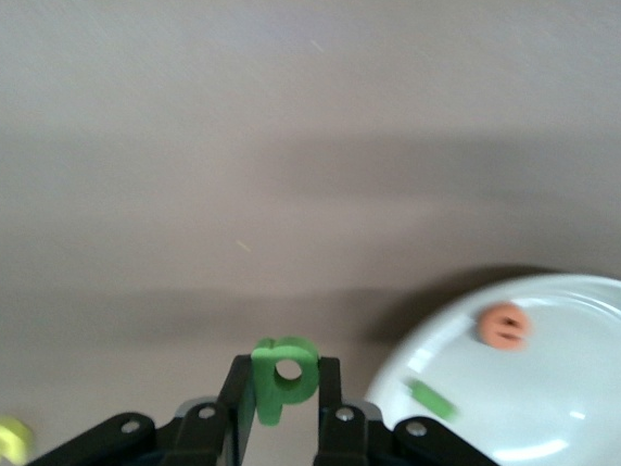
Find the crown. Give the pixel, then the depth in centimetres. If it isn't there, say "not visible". not visible
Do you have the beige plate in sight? Yes
